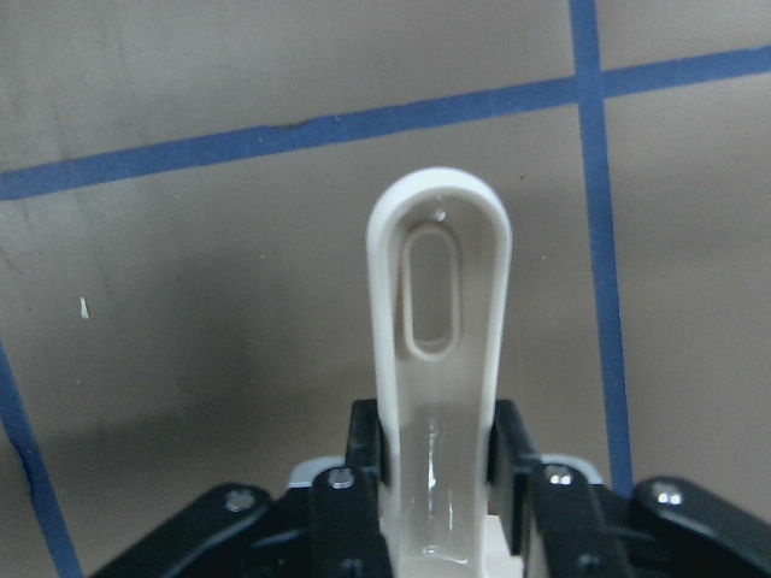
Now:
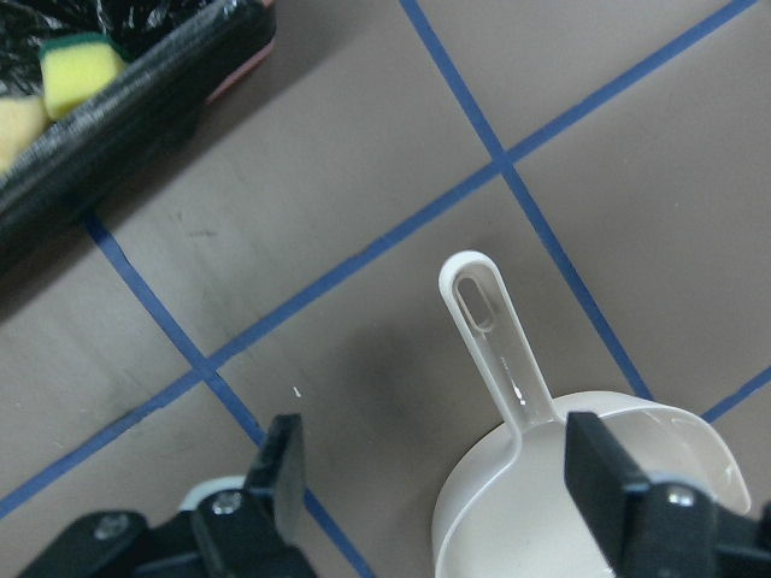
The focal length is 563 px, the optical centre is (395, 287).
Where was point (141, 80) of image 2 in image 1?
out of view
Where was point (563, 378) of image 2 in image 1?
hidden
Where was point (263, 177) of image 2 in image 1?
out of view
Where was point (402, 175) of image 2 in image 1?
[416, 25]
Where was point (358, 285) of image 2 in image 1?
[259, 180]
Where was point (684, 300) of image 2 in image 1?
[749, 431]
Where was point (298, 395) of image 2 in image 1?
[84, 315]
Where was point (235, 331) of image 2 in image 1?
[14, 161]
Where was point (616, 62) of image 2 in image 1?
out of view
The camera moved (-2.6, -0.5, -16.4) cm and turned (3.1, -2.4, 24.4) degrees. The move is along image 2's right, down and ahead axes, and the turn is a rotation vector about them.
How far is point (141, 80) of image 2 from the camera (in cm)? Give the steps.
Same point in image 1: out of view, so can't triangulate
Depth ≈ 24.7 cm
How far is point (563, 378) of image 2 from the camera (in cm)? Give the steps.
Same point in image 1: hidden, so can't triangulate
Depth ≈ 39.7 cm
